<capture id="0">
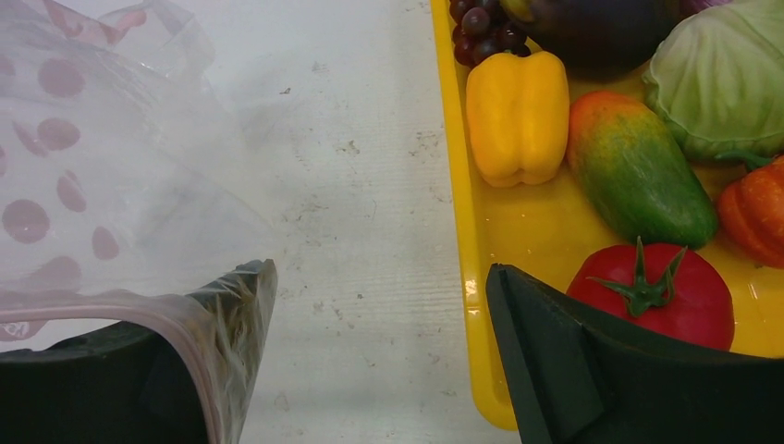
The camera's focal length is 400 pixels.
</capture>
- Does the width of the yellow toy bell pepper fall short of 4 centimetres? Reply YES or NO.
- NO
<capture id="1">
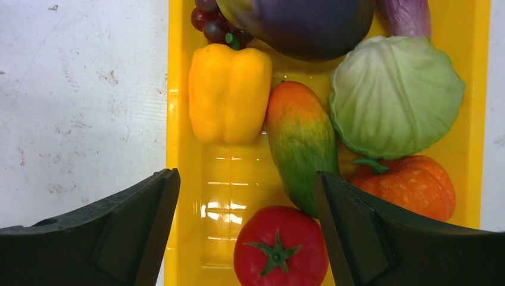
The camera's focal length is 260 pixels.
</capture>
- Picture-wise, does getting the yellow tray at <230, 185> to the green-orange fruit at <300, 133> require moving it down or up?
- up
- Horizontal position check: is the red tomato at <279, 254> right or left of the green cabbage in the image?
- left
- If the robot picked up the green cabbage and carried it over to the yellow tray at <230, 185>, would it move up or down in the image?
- down
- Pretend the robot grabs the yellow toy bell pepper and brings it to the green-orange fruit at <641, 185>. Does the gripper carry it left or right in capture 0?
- right
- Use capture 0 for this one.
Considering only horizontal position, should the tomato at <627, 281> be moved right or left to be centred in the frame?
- left
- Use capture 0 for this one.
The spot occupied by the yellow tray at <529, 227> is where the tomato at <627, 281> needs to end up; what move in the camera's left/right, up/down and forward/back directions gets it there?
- left by 2.4 centimetres; up by 2.8 centimetres; forward by 8.0 centimetres
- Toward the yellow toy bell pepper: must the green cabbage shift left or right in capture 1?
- left
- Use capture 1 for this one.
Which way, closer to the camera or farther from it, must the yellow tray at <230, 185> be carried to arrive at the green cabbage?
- closer
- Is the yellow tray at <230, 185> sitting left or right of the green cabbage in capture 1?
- left
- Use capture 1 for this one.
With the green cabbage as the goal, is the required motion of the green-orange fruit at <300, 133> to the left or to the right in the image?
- right
